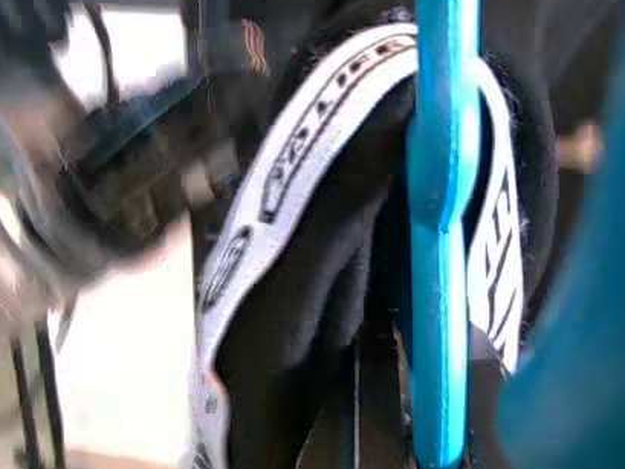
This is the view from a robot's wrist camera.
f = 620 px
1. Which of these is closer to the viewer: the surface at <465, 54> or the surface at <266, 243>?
The surface at <465, 54>
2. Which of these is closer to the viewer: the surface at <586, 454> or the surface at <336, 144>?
The surface at <586, 454>
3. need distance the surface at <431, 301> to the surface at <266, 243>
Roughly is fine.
3 cm
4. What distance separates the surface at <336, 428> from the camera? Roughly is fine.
7 cm
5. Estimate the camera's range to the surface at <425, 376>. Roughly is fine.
7 cm
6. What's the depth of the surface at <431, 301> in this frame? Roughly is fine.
7 cm
